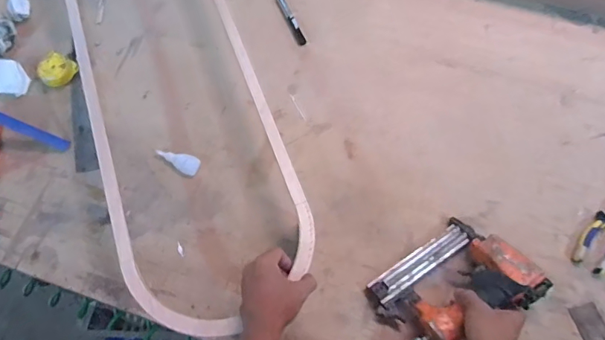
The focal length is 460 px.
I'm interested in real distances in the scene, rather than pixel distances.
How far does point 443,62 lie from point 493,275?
0.471 m

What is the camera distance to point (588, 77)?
98.2cm

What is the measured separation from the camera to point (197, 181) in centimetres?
82.8

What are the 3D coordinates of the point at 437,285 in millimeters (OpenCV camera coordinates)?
(215, 186, 773)

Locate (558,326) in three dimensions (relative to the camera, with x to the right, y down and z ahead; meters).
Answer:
(0.394, 0.242, 0.763)

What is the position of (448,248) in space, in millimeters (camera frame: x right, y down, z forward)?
(233, 126, 773)

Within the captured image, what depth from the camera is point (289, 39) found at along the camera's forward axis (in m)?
0.973

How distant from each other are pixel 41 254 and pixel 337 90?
62.6 centimetres

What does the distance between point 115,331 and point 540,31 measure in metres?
1.389

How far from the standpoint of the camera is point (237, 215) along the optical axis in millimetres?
804

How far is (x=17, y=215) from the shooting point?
0.763 metres

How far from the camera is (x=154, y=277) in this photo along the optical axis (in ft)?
2.440

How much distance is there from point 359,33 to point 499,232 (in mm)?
505

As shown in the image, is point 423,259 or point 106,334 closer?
point 423,259

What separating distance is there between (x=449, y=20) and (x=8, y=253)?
0.997 metres

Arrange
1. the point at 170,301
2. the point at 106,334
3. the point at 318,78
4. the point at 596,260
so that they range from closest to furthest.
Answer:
the point at 170,301 < the point at 596,260 < the point at 318,78 < the point at 106,334

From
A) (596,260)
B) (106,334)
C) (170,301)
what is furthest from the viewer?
(106,334)

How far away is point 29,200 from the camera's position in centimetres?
78.0

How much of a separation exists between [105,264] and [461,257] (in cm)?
58.6

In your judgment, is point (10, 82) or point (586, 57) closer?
point (10, 82)

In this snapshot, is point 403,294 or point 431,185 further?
point 431,185

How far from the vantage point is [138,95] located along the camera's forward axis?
0.898 meters

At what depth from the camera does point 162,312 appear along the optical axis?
0.633m
